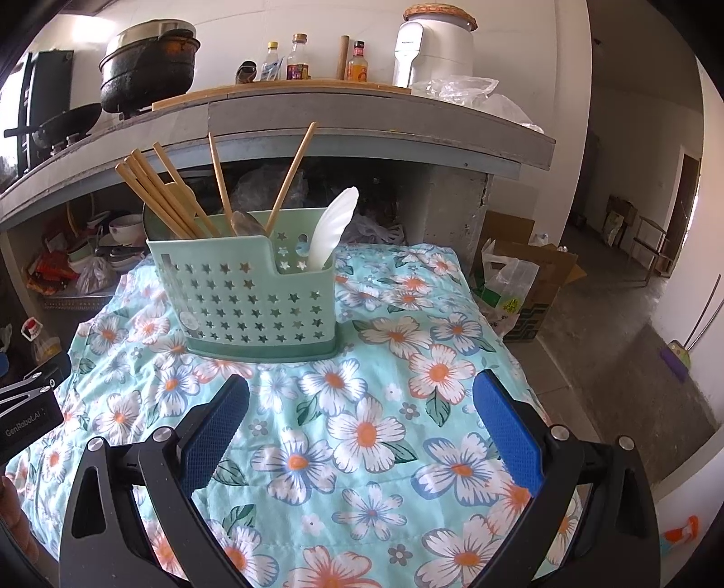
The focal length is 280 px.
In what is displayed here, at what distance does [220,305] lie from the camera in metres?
0.237

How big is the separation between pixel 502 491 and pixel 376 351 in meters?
0.186

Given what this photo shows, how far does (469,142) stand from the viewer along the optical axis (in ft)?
1.234

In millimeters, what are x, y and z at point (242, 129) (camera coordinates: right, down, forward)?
(-171, -250, 330)

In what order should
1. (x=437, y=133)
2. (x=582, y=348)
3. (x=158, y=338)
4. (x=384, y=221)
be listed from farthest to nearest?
(x=582, y=348) → (x=384, y=221) → (x=437, y=133) → (x=158, y=338)

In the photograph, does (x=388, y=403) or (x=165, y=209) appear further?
(x=388, y=403)

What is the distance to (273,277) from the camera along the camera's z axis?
22.2cm

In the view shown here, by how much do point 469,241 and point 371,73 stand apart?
0.669 m

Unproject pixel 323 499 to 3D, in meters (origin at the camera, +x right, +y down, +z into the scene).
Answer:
(-0.027, 0.154, 0.172)

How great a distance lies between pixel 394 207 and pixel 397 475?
2.020ft

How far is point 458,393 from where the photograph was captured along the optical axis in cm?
24.5

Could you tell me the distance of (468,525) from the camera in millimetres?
145

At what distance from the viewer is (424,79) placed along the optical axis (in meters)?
0.537

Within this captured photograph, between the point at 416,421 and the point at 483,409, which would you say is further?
the point at 416,421

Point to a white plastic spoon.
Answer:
(333, 226)

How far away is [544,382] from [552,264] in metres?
0.480

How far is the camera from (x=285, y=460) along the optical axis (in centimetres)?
19.5

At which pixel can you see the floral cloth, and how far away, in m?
(384, 429), 0.215 m

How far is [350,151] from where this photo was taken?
1.352 feet
